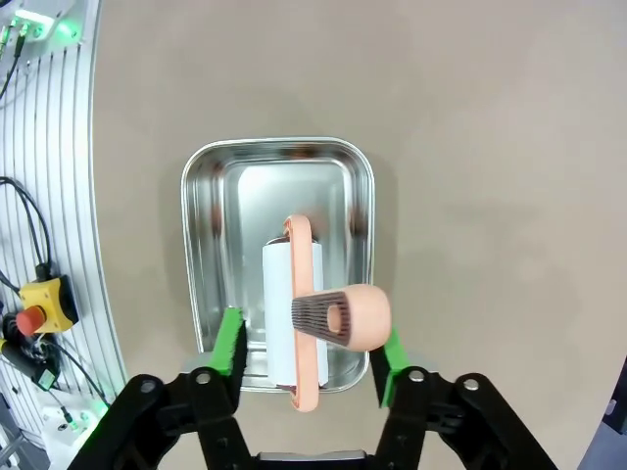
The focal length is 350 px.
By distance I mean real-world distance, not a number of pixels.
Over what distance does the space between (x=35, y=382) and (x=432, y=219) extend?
0.649 meters

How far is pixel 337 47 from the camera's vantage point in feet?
0.845

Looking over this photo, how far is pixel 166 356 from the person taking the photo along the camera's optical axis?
1.043 ft

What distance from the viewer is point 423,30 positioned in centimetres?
25.1

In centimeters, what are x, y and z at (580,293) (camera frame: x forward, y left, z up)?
(29.3, -27.7, -5.4)

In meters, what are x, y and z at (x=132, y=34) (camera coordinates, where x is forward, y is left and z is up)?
(0.256, 0.167, 0.190)

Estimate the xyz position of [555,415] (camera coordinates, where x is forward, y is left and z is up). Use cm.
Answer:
(32.6, -29.7, -21.5)

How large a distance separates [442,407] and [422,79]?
0.253 m

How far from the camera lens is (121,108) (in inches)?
10.67

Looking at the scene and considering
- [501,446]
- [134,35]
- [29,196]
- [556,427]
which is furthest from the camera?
[29,196]

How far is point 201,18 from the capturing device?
0.832ft

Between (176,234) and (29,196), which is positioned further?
(29,196)

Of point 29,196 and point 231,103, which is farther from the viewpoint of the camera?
point 29,196

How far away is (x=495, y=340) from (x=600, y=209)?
0.174 m

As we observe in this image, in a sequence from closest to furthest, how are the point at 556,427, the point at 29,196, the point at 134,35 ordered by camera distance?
the point at 134,35, the point at 556,427, the point at 29,196

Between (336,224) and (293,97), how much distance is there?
10.9cm

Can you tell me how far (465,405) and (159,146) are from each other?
28.9 cm

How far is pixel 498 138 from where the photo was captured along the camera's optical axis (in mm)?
267

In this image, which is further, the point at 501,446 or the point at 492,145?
the point at 492,145

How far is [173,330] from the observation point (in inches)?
12.26

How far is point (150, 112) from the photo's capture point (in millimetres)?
271

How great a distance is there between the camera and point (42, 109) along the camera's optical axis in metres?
0.410

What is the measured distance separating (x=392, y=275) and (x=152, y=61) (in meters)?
0.283
